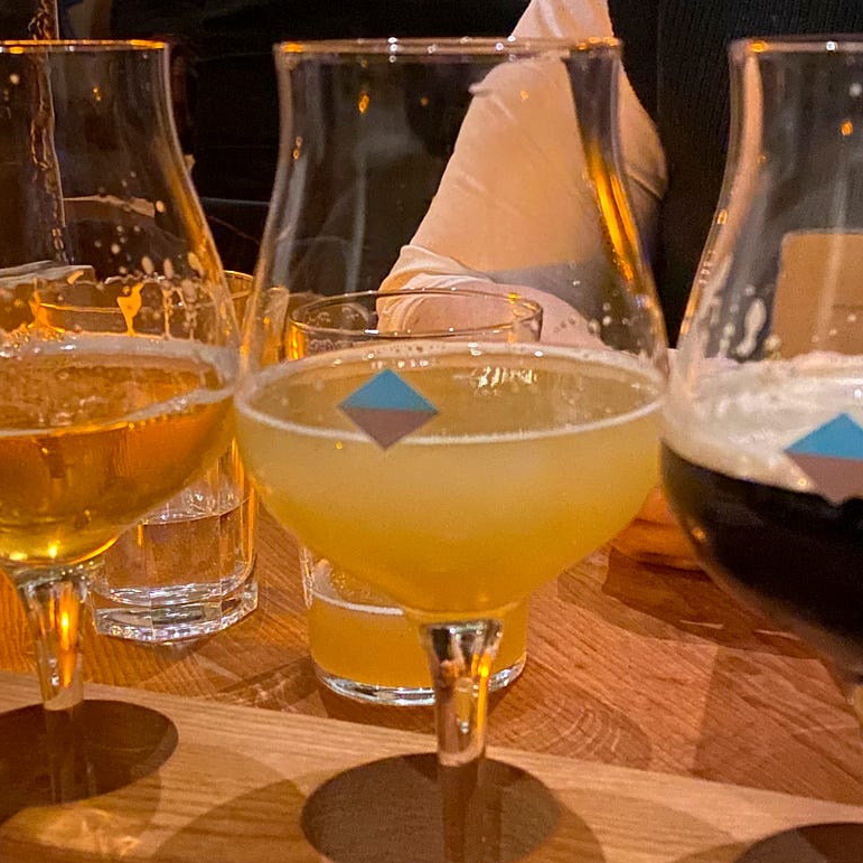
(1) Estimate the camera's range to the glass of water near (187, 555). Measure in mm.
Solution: Approximately 567 mm.
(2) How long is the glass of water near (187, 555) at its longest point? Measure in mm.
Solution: 90 mm.
